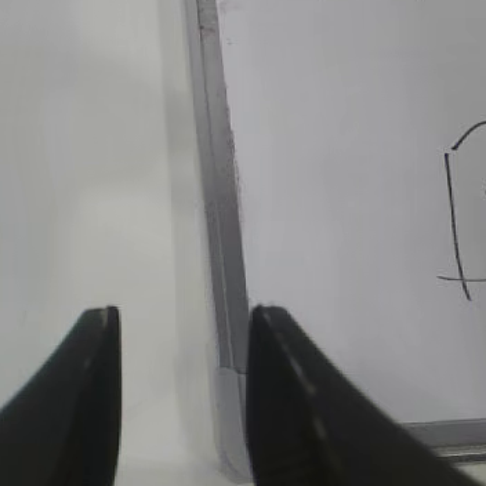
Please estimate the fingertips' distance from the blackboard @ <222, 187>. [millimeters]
269 millimeters
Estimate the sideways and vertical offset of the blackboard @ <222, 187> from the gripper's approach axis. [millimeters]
26 millimeters right / 71 millimeters down
